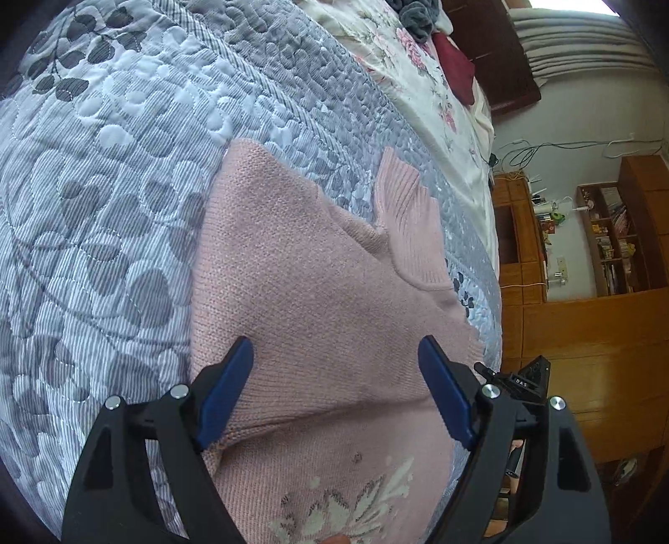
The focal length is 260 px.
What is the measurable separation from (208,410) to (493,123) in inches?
86.59

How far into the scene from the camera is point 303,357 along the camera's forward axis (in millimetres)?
150

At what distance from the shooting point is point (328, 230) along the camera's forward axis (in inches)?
7.30

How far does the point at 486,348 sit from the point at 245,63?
0.651 metres

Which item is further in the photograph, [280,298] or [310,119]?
[310,119]

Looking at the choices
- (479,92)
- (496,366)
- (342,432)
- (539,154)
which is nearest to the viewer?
(342,432)

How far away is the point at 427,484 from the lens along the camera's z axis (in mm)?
270

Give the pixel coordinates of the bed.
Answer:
(105, 218)

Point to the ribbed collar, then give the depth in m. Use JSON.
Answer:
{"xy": [402, 197], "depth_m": 0.307}

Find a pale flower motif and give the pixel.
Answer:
(355, 510)

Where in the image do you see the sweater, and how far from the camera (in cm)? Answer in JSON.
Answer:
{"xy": [317, 293], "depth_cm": 16.6}

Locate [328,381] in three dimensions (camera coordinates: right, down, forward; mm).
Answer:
(-5, 72, 163)

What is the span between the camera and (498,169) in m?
1.797

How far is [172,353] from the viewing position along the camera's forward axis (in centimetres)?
10.0

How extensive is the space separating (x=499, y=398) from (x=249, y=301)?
0.392 feet

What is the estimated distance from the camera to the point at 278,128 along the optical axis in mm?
179

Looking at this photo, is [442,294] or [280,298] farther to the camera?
[442,294]

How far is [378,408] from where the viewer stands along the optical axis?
0.709 feet

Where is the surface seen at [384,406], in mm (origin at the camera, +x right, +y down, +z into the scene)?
(47, 127, 223)

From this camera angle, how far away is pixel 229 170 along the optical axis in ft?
0.445

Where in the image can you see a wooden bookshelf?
[606, 239]

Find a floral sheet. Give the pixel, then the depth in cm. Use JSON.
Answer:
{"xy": [422, 84], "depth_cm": 48.2}

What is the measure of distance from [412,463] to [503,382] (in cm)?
21.5
